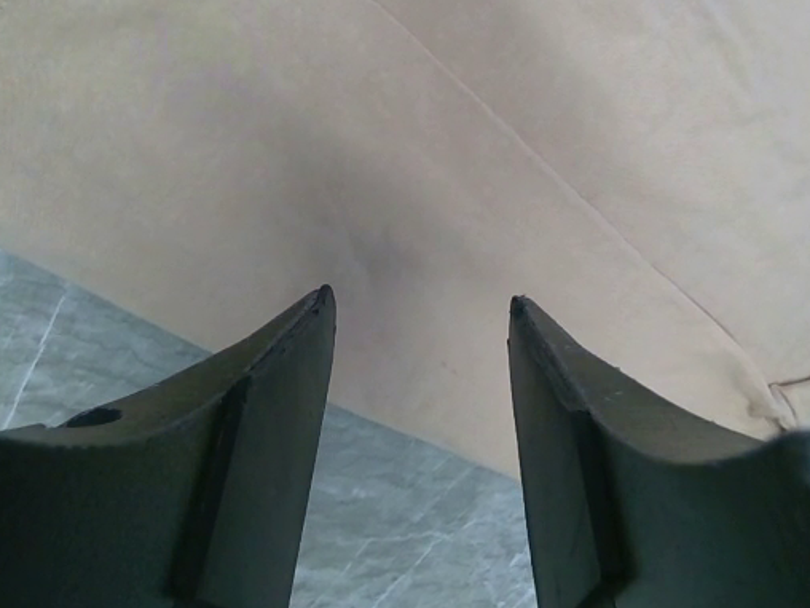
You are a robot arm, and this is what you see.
The distance between the camera and the tan cloth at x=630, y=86 comes out to 26 cm.
The tan cloth lies to the gripper's right.
